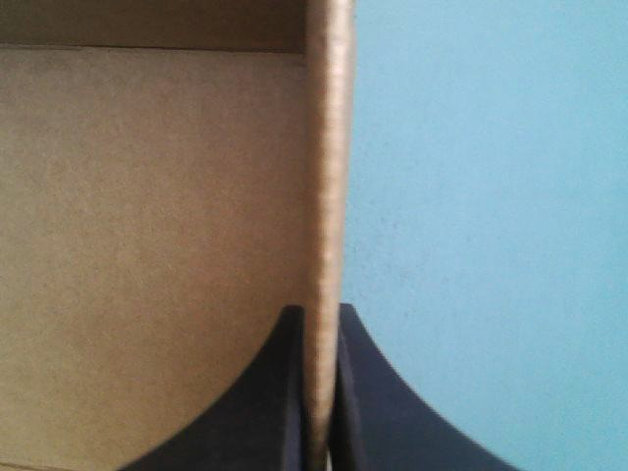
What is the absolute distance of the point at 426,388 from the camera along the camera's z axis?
1.219ft

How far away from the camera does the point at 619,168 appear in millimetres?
424

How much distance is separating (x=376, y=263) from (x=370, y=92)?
15.1cm

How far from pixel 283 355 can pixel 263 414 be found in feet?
0.06

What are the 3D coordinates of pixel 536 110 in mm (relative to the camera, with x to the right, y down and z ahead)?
(197, -91, 432)

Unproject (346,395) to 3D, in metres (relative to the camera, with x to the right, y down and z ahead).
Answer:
(0.006, 0.030, 0.080)

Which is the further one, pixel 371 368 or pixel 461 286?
pixel 461 286

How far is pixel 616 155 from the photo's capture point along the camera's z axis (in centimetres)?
42.7

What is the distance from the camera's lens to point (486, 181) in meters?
0.41

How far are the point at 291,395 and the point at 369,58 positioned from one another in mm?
398

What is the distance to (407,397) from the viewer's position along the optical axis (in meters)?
0.08

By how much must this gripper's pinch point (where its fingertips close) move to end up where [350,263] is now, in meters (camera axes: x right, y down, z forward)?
(0.029, 0.009, 0.268)

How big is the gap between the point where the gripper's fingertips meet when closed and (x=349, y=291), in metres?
0.27

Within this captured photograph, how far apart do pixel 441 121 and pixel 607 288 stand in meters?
0.19

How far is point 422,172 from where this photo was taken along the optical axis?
1.354 feet

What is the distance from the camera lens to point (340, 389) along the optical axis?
0.08m

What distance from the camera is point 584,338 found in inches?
15.28

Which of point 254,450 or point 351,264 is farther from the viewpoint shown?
point 351,264

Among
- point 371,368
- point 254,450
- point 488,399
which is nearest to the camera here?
point 254,450

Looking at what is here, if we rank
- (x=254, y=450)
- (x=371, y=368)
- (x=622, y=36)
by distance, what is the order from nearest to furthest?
(x=254, y=450) < (x=371, y=368) < (x=622, y=36)

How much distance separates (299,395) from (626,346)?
15.92 inches

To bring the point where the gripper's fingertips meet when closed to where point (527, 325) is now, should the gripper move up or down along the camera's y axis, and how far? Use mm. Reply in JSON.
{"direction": "down", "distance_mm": 57}

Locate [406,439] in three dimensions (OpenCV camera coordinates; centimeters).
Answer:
(1.3, 3.1, 6.7)

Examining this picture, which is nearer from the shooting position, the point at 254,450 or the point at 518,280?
the point at 254,450

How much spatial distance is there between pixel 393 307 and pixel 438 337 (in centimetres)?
4.1

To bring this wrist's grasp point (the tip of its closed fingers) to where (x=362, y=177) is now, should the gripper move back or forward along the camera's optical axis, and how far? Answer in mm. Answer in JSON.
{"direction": "forward", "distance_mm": 287}

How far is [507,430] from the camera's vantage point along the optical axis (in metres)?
0.37
